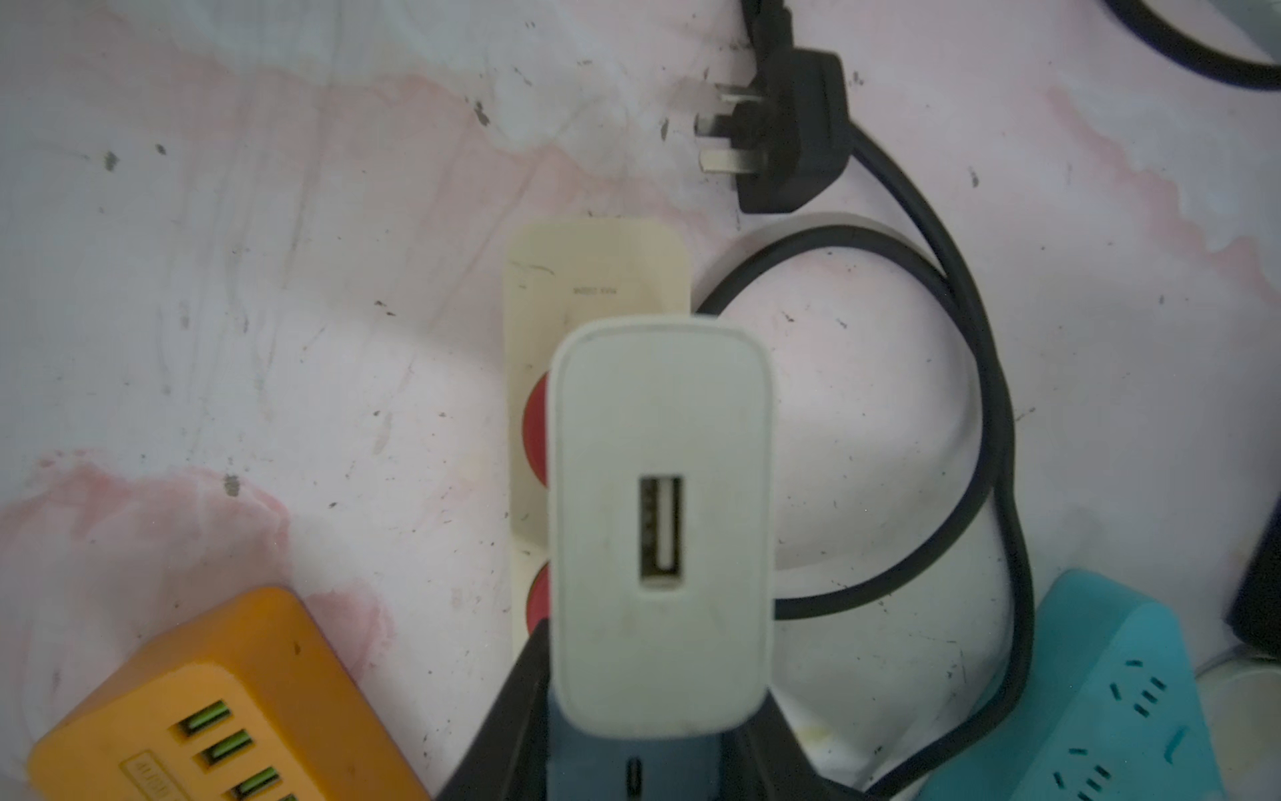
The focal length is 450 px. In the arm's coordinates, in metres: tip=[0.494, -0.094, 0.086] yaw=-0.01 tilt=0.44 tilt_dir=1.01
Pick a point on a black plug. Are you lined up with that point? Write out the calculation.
Black plug: at (784, 129)
Where the gripper would land: (632, 644)
Offset right in the image ≈ 0.048 m
Offset up in the image ≈ 0.112 m
Image right, in the arm's axes = (cos(yaw), sin(yaw)) = (cos(-0.01), sin(-0.01)) = (1.000, -0.010)
Image up, in the arm's axes = (-sin(yaw), cos(yaw)) = (0.010, 1.000)
Move = offset right × image right + offset up × image up = 0.048 × (1.000, -0.010) + 0.112 × (0.010, 1.000) = (0.049, 0.112) m
Target = tip + move = (0.494, -0.094) + (0.049, 0.112) = (0.543, 0.018) m
Distance to move = √(0.049² + 0.112²) = 0.122 m
Lined up (within 0.02 m)? 0.122 ≥ 0.02, so no
